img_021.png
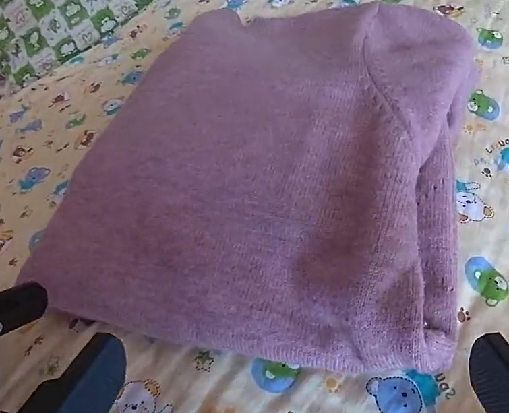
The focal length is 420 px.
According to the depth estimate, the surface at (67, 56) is 0.570m from the camera.
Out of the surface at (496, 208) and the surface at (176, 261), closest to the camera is the surface at (176, 261).
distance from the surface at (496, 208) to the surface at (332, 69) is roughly 0.140m
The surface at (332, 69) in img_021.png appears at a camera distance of 0.253m.
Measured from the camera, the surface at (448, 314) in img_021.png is 0.165m away.
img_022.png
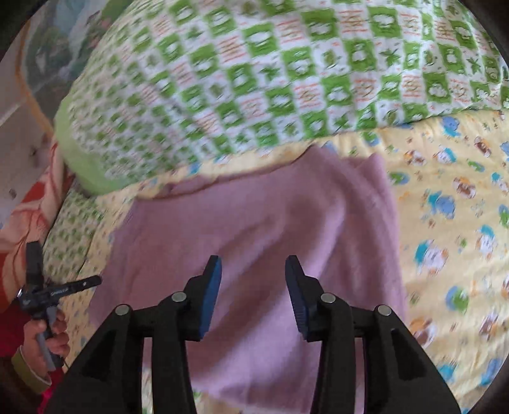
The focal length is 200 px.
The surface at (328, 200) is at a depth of 0.177m.
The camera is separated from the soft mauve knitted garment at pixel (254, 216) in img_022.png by 0.215m.
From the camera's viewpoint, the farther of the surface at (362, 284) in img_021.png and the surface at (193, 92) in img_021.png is the surface at (193, 92) in img_021.png.
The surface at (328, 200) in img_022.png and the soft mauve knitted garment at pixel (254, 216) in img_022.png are 0.081m apart.
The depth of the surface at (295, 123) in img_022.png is 0.258m.
